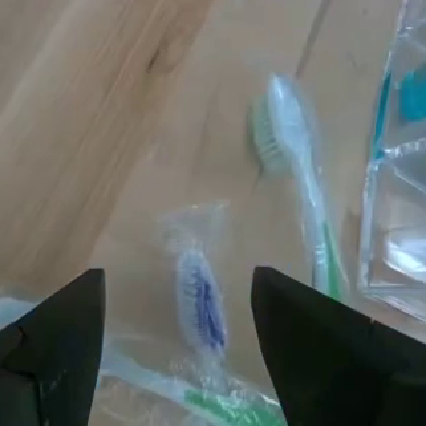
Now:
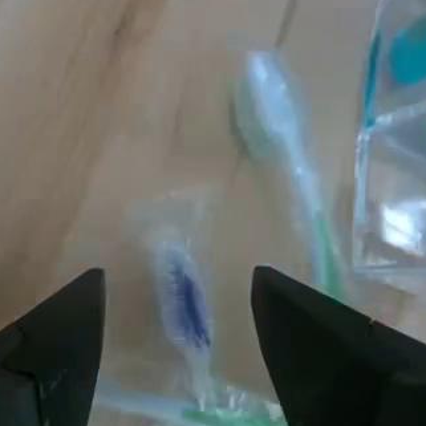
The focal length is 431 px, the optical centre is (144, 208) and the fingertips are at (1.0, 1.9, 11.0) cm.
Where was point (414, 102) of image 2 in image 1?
[421, 137]
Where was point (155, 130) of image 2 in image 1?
[183, 148]
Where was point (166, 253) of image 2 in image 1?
[186, 257]
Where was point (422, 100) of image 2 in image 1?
out of view
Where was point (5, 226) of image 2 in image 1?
[45, 225]
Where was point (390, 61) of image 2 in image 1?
[399, 98]
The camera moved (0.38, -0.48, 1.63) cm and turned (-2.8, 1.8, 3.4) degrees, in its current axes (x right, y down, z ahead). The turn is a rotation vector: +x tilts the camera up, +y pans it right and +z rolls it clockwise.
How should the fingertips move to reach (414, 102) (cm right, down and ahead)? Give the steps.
In image 1: (421, 137)
Lens distortion: small
With the camera's turn undone = (421, 137) rotated by (2.8, -1.8, -3.4) degrees = (400, 101)
Shift in x = 400 - 414 = -14 px
Pixels from centre = 400 - 144 = 256 px
Depth = (focal length · move right - pixels from centre · move ahead) / shift = (431 · 0.38 - 256 · 1.63) / (-14) = (163.78 - 417.28) / (-14) = -253.5 / (-14) = 18.1 cm
Right of the camera ≈ 11.5 cm
Down from the camera ≈ -4.5 cm
From the fingertips = (right, down, depth) - fingertips = (11.5, -4.5, 18.1) - (1.0, 1.9, 11.0) = (10.5, -6.4, 7.1) cm
Between the fingers? no
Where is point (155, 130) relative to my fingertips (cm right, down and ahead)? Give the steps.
In image 1: (183, 148)
Lens distortion: small
With the camera's turn undone = (183, 148) rotated by (2.8, -1.8, -3.4) degrees = (165, 125)
Shift in x = 165 - 155 = 10 px
Pixels from centre = 165 - 144 = 21 px
Depth = (focal length · move right - pixels from centre · move ahead) / shift = (431 · 0.38 - 21 · 1.63) / 10 = (163.78 - 34.23) / 10 = 129.55 / 10 = 13.0 cm
Right of the camera = (x - centre x) · depth / focal length = (155 - 144) · 13.0 / 431 = 0.3 cm
Down from the camera = (y - centre y) · depth / focal length = (130 - 208) · 13.0 / 431 = -2.4 cm
From the fingertips = (right, down, depth) - fingertips = (0.3, -2.4, 13.0) - (1.0, 1.9, 11.0) = (-0.7, -4.3, 2.0) cm
Between the fingers? no
